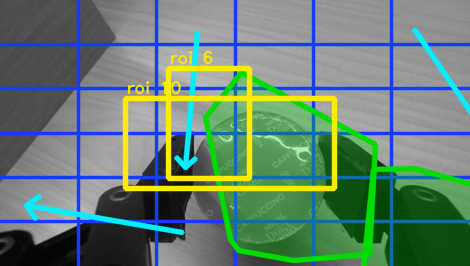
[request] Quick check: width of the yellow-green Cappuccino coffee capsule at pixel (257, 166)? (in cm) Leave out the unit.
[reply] 4.6
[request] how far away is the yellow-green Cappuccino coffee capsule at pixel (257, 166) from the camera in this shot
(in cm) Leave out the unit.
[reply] 8.1
